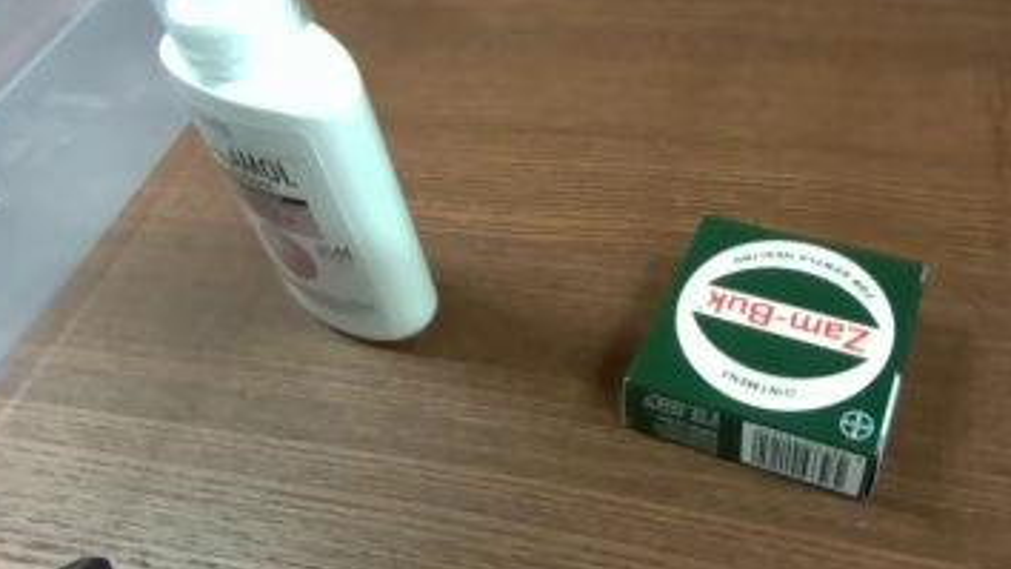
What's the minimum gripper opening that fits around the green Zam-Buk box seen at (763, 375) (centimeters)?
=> 6.2
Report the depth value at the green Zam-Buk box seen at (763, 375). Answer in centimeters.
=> 23.4
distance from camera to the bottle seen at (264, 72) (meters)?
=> 0.210
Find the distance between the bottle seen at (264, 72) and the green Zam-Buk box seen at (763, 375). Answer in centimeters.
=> 14.0
